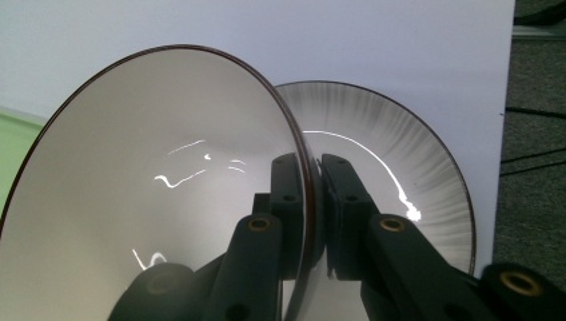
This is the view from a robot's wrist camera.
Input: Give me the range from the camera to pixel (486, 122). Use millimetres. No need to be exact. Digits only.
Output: 187
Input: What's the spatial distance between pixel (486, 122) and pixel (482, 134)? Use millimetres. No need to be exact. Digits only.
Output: 10
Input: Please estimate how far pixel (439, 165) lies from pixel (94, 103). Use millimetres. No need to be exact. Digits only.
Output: 173
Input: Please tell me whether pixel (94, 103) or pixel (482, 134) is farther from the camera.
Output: pixel (482, 134)
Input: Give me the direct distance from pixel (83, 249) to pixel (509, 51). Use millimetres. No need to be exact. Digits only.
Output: 291
